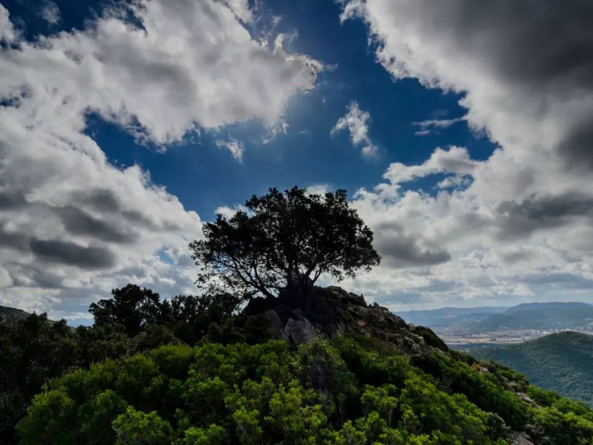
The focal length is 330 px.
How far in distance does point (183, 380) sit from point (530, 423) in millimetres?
20744

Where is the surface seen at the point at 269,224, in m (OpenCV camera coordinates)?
(-3.34, 0.27, 39.61)

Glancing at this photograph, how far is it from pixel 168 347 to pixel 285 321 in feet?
59.2

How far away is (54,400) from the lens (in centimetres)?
1293

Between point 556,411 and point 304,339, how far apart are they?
17274 millimetres

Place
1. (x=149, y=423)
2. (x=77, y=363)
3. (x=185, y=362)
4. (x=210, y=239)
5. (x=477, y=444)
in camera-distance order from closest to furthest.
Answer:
(x=149, y=423)
(x=477, y=444)
(x=185, y=362)
(x=77, y=363)
(x=210, y=239)

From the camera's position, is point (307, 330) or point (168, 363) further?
point (307, 330)

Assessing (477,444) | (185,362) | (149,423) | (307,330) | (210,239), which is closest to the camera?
(149,423)

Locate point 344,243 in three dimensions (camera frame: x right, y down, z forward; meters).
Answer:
(6.00, 2.66, 40.62)

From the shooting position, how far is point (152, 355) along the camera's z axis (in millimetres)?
16837

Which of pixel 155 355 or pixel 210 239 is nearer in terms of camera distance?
pixel 155 355

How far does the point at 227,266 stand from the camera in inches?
1607

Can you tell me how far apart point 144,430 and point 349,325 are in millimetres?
28582

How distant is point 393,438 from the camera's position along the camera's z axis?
438 inches

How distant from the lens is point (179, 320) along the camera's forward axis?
33.5 metres

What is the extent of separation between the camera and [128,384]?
14211 mm

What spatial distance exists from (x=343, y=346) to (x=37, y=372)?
710 inches

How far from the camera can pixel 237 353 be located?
17.0m

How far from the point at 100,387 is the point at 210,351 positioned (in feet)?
15.7

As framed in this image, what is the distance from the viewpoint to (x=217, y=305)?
32.6 metres

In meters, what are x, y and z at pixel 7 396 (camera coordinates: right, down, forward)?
(-14.95, 9.04, 17.01)

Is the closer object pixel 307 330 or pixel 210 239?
pixel 307 330

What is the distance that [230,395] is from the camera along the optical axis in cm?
1264
